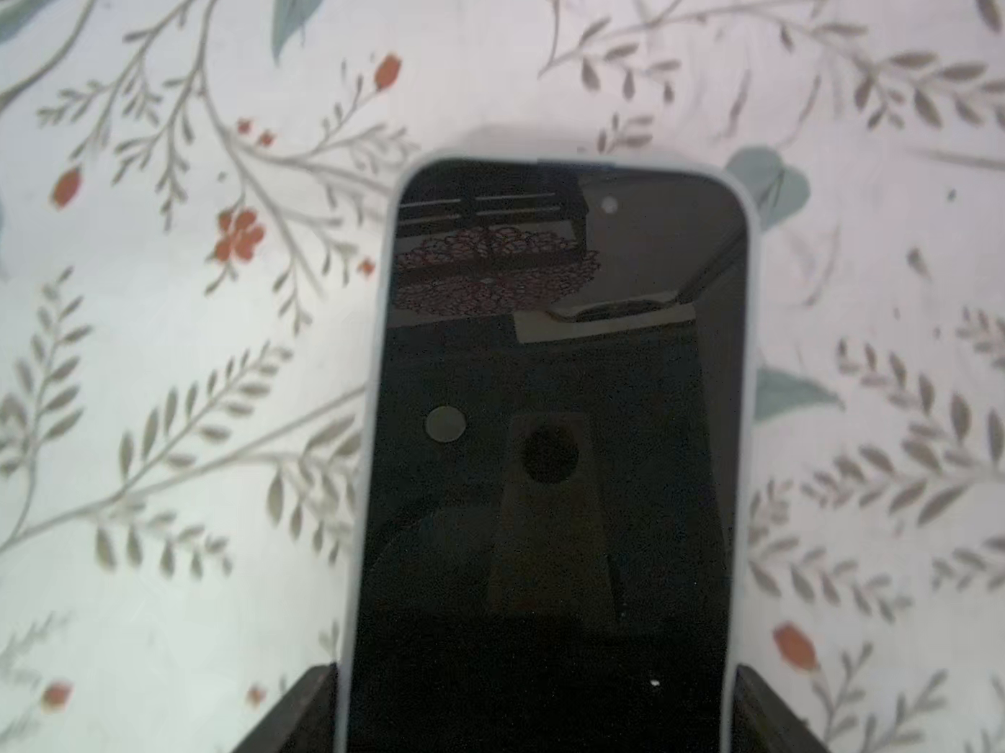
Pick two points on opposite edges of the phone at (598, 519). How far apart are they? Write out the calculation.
Actual span ≈ 7.8 cm
Endpoints: (366, 508), (740, 526)
Span in pixels = √((740 − 366)² + (526 − 508)²) = 374 px
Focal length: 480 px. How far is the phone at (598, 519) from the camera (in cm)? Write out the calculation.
Distance from the camera = focal length × actual span ÷ span in pixels = 480 × 7.8 ÷ 374 = 10.0 cm
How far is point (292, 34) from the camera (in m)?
0.120
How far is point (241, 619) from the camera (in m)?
0.108
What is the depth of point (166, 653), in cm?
10.9
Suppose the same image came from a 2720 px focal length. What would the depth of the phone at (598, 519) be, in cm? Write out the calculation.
Distance from the camera = focal length × actual span ÷ span in pixels = 2720 × 7.8 ÷ 374 = 56.7 cm
